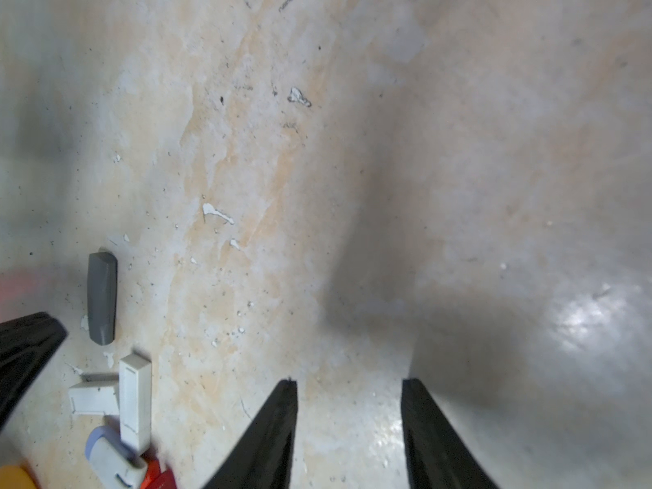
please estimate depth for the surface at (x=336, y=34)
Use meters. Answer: about 0.098 meters
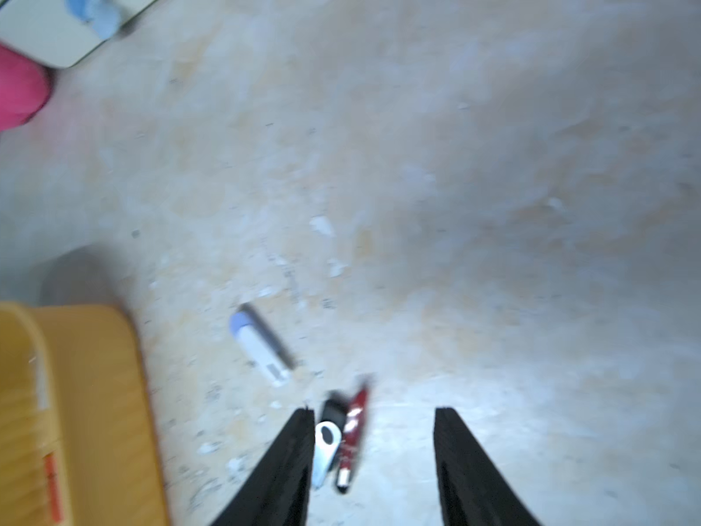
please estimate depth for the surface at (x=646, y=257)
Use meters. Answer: about 0.144 meters
